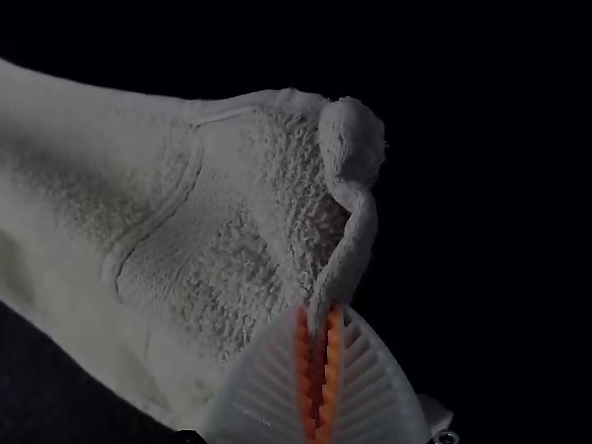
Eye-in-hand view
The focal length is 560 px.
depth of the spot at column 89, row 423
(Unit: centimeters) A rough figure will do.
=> 27 cm
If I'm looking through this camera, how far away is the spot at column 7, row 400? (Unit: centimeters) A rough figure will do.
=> 31 cm
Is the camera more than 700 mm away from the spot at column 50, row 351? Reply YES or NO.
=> NO
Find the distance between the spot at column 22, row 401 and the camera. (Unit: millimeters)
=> 304 mm
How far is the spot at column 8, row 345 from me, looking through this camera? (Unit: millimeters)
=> 317 mm
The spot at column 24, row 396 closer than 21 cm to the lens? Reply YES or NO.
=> NO
